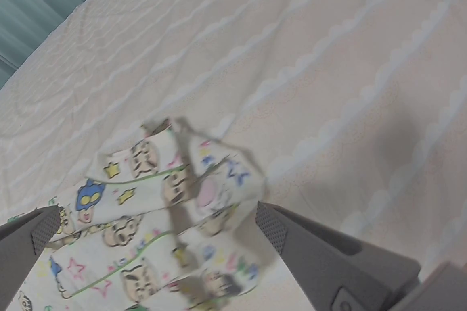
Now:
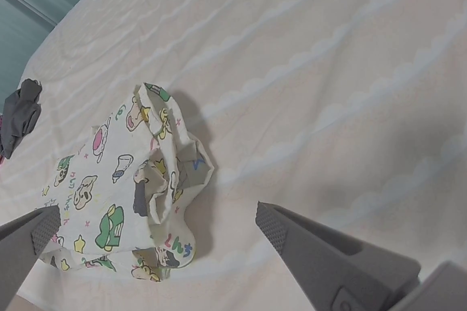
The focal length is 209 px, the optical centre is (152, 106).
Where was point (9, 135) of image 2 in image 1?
out of view
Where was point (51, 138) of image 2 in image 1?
[2, 197]
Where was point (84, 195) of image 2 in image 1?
hidden
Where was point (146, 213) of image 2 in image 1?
moved
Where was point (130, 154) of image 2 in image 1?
hidden
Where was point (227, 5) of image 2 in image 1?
[140, 85]
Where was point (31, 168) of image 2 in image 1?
out of view
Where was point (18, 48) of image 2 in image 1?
out of view
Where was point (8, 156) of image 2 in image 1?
out of view
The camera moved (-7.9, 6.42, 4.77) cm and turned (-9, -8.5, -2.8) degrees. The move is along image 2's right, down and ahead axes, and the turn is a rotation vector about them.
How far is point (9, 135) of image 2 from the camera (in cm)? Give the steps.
In image 1: out of view, so can't triangulate
Depth ≈ 63.7 cm
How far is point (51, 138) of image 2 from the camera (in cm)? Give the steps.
In image 1: (2, 197)
Lens distortion: too large to triangulate
Depth ≈ 48.3 cm
